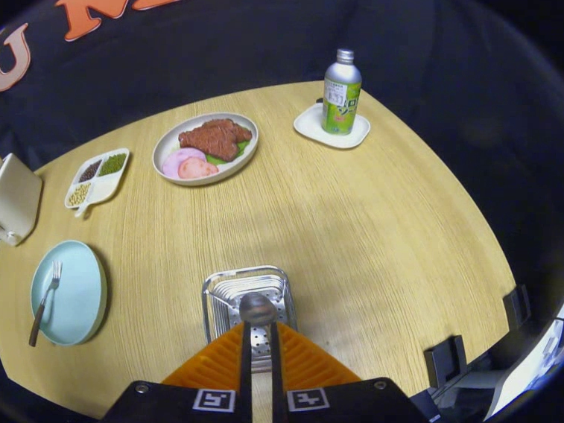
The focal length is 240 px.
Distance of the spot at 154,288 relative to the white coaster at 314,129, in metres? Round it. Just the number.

0.42

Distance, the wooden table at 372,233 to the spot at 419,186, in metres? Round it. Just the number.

0.15

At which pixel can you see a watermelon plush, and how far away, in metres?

not in view

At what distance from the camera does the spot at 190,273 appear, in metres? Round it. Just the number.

0.30

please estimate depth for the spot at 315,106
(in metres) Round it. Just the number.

0.50

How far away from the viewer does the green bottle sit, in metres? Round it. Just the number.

0.36

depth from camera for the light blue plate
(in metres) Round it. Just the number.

0.26

